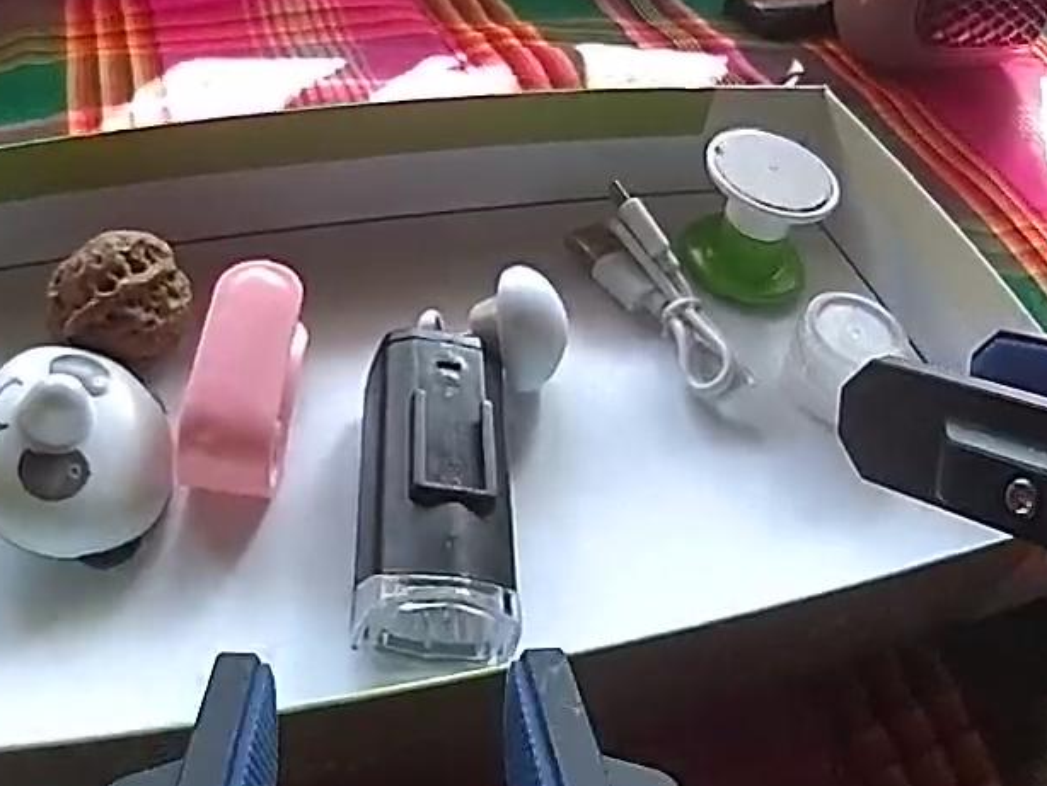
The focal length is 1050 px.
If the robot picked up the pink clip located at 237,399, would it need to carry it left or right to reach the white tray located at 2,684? left
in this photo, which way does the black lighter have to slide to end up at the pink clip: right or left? left
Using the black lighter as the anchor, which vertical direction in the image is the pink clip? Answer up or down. up
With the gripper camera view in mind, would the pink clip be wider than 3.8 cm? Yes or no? No.
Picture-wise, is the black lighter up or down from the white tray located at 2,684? up
